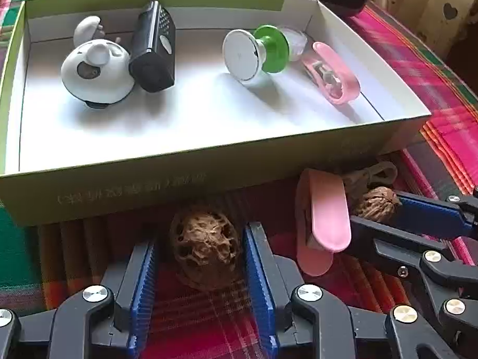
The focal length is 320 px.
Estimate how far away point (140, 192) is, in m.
0.12
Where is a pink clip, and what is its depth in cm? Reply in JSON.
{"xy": [326, 68], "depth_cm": 20.5}
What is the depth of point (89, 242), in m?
0.12
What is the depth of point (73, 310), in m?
0.07
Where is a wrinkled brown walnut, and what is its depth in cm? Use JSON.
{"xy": [204, 241], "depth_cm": 10.5}
